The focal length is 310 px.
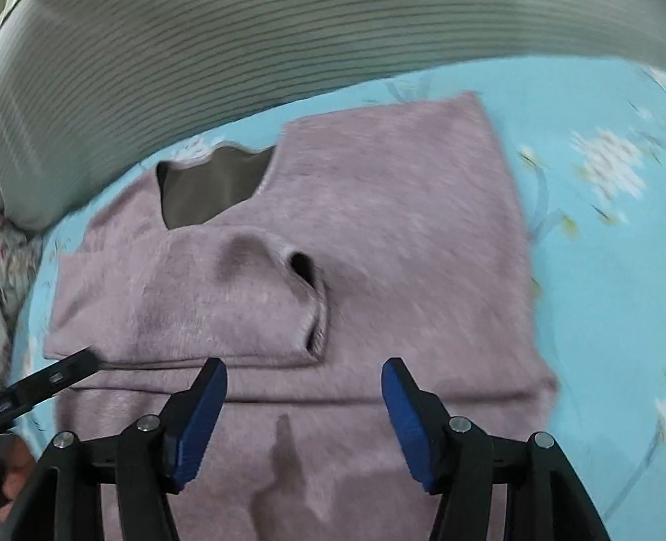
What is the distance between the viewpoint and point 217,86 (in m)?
0.25

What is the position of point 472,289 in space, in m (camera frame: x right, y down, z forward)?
(0.074, 0.009, 0.151)

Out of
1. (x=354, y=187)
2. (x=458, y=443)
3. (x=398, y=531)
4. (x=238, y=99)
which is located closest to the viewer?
(x=458, y=443)

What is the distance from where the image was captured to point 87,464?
0.164ft

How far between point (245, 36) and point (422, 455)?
0.31m

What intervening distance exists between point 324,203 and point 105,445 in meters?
0.19

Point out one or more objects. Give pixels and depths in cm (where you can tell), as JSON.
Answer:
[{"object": "grey striped pillow", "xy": [256, 63], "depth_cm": 23.4}, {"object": "light-blue floral bedsheet", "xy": [607, 265]}]

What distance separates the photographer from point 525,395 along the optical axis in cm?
12.0

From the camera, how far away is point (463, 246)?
161mm

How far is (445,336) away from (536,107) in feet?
0.59

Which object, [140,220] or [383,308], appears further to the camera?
[140,220]

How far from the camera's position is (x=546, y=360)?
0.401ft

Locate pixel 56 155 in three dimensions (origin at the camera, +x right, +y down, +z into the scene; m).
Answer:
(-0.385, -0.175, 0.283)

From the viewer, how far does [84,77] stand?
0.20 m

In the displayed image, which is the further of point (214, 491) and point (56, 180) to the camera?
point (56, 180)

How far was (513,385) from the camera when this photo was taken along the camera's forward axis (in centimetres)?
12.2

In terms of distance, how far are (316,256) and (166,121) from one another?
251 mm

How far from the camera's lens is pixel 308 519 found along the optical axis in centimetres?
13.0
